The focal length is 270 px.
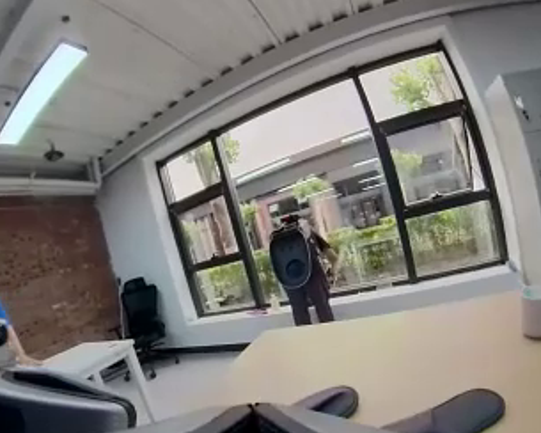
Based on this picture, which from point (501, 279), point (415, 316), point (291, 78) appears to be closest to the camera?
point (415, 316)

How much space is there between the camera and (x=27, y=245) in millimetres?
2366

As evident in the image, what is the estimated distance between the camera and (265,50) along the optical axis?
2.380 meters

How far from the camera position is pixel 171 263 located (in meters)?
3.061

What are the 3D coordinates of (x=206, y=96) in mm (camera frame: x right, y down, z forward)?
(-629, -1225, 2632)

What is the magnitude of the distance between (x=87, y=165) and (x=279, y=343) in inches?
143.34

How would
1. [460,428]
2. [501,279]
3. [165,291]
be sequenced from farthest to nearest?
[165,291]
[501,279]
[460,428]

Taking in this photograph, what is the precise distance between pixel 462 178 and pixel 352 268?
137.5 centimetres

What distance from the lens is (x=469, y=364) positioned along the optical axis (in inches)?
15.78

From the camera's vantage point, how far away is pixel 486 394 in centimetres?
28.5

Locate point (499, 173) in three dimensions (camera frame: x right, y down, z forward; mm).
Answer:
(1919, -447, 1908)

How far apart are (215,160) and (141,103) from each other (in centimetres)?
101.0

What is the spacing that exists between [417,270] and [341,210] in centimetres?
95.5

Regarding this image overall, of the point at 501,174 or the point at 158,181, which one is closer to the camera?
the point at 501,174

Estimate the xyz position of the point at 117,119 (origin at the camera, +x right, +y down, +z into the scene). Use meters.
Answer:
(-1.618, -1.099, 2.647)

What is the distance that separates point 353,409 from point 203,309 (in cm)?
313.6

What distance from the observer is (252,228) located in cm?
297.5

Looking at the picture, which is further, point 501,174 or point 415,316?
point 501,174

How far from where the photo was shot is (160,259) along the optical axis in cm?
308.5

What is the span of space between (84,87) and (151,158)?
1315mm

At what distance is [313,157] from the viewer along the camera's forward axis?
2.757 m

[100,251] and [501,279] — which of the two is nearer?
[501,279]

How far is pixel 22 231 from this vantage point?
235.8cm
